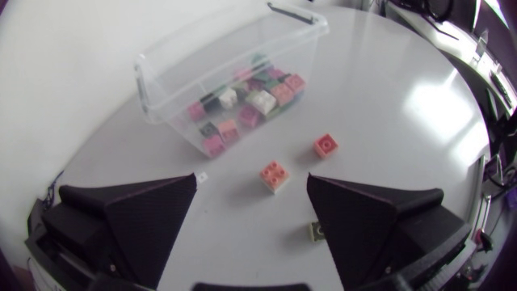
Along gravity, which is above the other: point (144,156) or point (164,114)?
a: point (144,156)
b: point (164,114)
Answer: b
